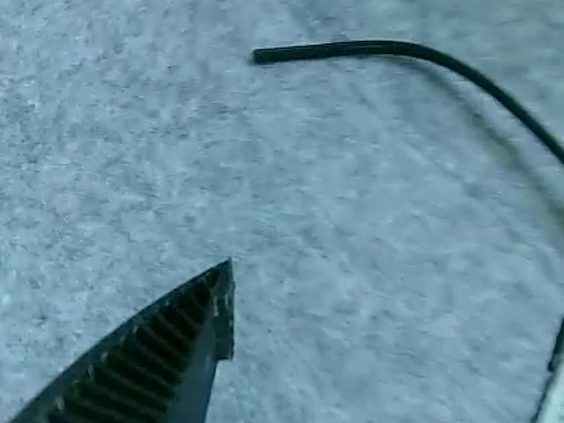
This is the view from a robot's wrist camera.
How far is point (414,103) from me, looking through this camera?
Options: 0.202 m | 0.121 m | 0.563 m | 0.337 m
0.202 m

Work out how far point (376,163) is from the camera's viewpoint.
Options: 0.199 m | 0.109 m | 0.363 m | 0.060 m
0.199 m

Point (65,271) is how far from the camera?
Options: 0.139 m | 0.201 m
0.201 m

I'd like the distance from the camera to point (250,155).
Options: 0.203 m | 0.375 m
0.203 m

